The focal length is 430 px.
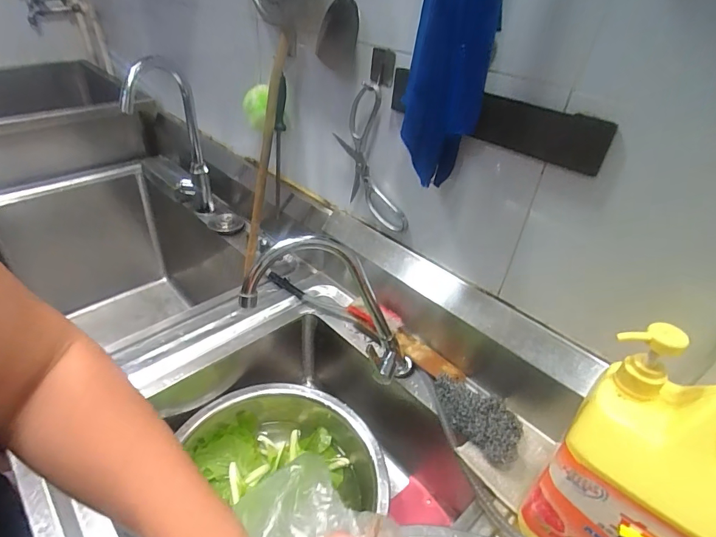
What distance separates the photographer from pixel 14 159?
3.615 ft

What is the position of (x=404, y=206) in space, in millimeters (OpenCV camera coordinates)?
(76, -103, 717)

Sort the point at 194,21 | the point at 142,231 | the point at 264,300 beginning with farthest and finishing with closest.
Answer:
the point at 142,231 → the point at 194,21 → the point at 264,300

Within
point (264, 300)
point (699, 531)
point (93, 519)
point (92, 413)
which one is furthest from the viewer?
point (264, 300)

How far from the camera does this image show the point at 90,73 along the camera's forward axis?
4.965 feet

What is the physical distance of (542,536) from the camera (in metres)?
0.454

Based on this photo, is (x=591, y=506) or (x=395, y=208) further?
(x=395, y=208)

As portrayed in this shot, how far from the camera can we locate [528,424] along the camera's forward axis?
597 millimetres

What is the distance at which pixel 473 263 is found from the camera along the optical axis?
746mm

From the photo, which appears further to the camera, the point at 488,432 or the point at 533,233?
the point at 533,233

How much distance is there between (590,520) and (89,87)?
1.849 metres

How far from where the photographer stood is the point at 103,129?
121.5 cm

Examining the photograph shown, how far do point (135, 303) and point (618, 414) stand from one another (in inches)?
52.30

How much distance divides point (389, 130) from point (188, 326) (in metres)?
0.472

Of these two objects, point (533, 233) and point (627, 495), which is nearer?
point (627, 495)

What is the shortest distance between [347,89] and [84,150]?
3.164ft

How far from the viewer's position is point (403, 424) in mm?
888

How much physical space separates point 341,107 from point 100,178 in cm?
83.2

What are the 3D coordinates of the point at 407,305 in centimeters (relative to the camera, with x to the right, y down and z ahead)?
(8.2, 6.2, 71.7)

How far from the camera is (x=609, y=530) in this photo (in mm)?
393

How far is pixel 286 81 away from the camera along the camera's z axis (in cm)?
77.0

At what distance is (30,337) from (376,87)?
525 millimetres

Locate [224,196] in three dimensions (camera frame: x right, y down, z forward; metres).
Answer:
(-0.346, -0.187, 1.090)
